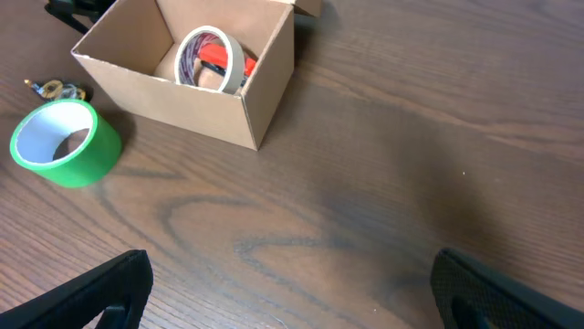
Q: To grasp the green tape roll @ (x=66, y=115), what opening width is needed (mm)? Leave out the unit.
A: 100
Q: From where this photo was taken, how far away is the box @ (x=126, y=49) (mm)? Leave out the unit.
A: 355
